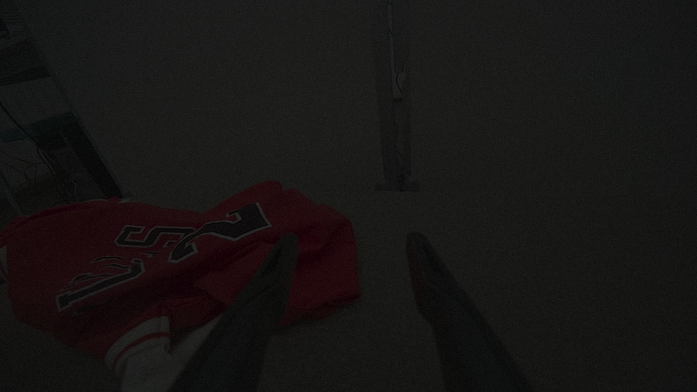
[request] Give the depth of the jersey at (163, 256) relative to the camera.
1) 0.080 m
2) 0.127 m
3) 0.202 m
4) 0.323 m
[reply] 3) 0.202 m
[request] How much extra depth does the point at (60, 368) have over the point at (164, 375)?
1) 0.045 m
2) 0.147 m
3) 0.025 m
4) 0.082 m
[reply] 1) 0.045 m
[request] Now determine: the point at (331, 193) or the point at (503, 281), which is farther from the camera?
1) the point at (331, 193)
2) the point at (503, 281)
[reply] 1) the point at (331, 193)
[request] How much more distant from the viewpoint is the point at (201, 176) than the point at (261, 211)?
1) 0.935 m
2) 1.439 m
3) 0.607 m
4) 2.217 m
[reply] 3) 0.607 m
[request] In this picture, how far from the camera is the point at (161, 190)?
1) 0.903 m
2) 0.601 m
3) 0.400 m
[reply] 1) 0.903 m
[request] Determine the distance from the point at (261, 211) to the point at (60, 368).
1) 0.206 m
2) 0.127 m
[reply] 1) 0.206 m
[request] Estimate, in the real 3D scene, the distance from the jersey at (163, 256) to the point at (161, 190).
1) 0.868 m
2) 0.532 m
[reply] 1) 0.868 m
